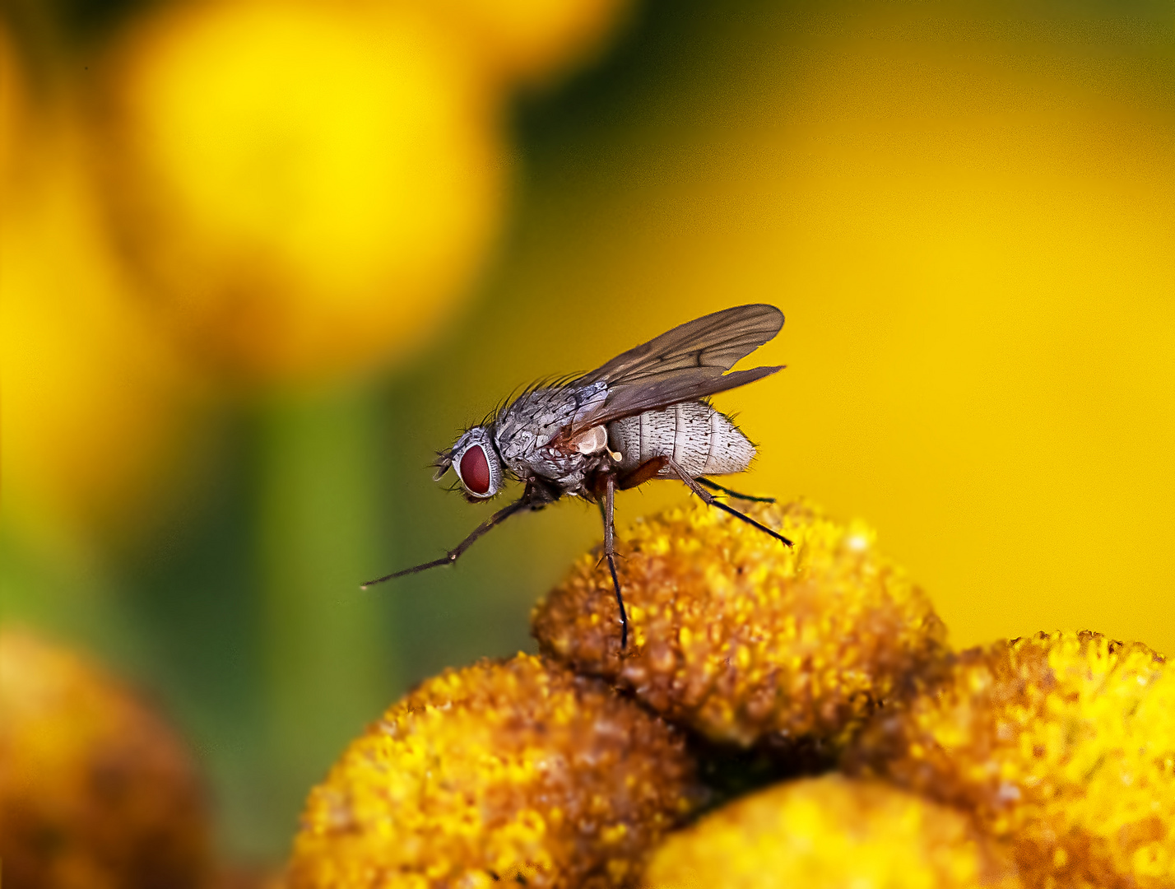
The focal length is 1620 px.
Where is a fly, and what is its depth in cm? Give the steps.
Location: (620, 431)
Edge pixels: (363, 587), (782, 323)
Apparent size = √((782 − 363)² + (587 − 323)²) = 495 px
Actual size ≈ 1.0 cm
Distance from the camera = focal length × actual size ÷ apparent size = 1620 × 1.0 ÷ 495 = 3.3 cm
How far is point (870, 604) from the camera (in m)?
0.030
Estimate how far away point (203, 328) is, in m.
0.033
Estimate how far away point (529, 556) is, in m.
0.034
